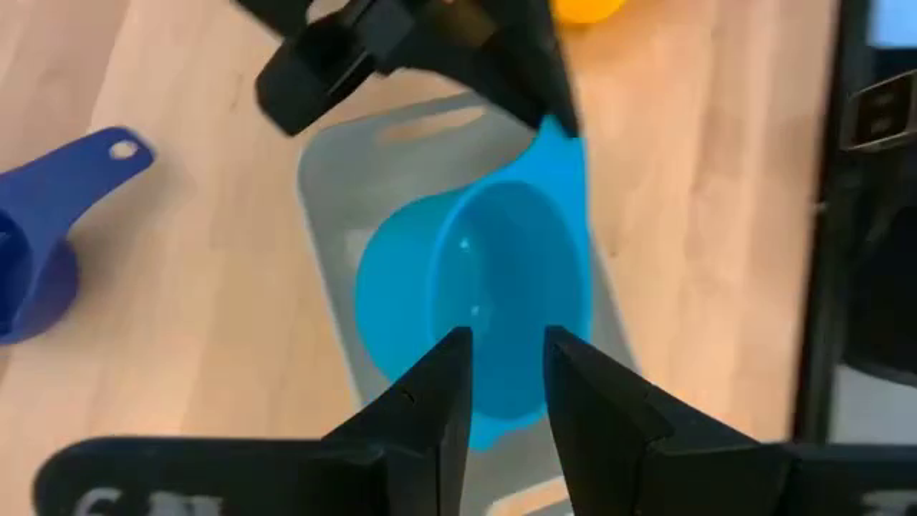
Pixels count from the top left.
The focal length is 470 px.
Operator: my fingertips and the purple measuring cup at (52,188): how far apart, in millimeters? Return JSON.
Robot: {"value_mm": 253}
